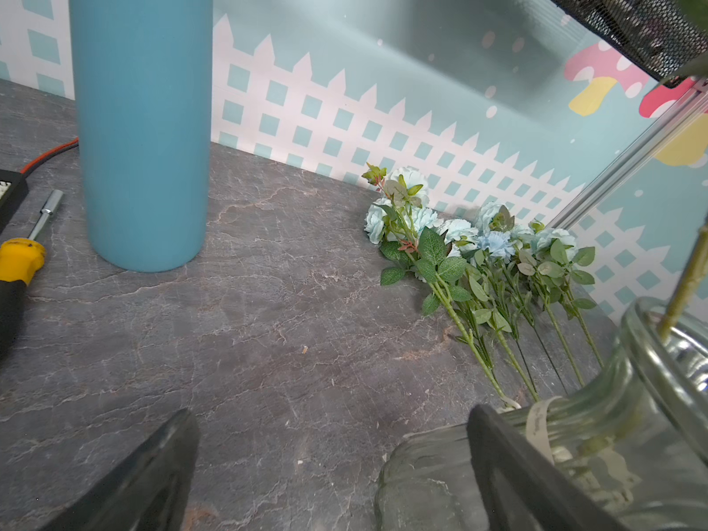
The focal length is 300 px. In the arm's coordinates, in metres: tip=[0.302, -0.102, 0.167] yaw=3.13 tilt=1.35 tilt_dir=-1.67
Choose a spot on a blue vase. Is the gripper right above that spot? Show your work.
Blue vase: at (140, 45)
Going straight down, the gripper lands at: (240, 525)
Gap right in the image ≈ -0.128 m
Gap up in the image ≈ 0.159 m
Image right, in the arm's axes = (cos(yaw), sin(yaw)) = (cos(3.13), sin(3.13)) = (-1.000, 0.012)
Image up, in the arm's axes = (-sin(yaw), cos(yaw)) = (-0.012, -1.000)
Move = gap right × image right + gap up × image up = -0.128 × (-1.000, 0.012) + 0.159 × (-0.012, -1.000) = (0.126, -0.161) m
New position = tip + move = (0.302, -0.102) + (0.126, -0.161) = (0.428, -0.263) m
Distance to move = √(0.126² + (-0.161)²) = 0.204 m
Lined up (within 0.02 m)? 0.204 ≥ 0.02, so no
